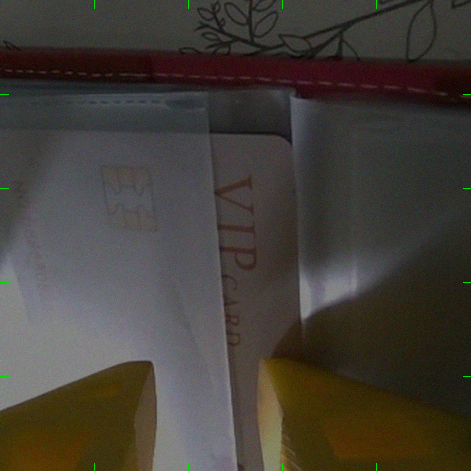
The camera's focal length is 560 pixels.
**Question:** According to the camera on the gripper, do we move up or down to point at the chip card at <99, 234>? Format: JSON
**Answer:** {"result": "up"}

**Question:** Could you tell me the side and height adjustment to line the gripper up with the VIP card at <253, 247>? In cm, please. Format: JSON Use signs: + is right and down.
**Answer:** {"right_cm": 0.7, "down_cm": -2.3}

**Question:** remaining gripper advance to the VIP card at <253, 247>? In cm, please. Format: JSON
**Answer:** {"result_cm": 0.6}

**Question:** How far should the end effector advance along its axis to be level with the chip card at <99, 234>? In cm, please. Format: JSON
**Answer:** {"result_cm": 2.2}

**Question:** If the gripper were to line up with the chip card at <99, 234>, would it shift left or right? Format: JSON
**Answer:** {"result": "left"}

